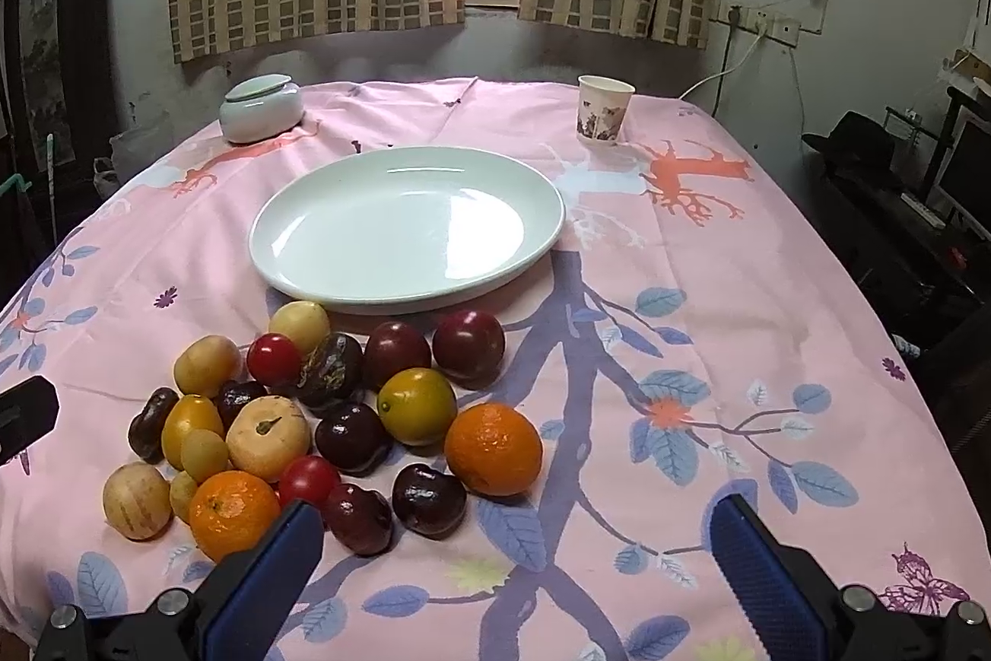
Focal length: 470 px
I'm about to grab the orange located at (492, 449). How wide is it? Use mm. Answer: 45
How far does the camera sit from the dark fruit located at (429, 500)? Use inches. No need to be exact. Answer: 8
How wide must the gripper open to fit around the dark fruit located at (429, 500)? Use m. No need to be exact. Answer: 0.03
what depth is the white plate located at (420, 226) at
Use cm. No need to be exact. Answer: 38
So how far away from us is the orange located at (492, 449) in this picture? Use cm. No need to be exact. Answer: 20
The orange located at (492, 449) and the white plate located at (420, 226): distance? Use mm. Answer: 248
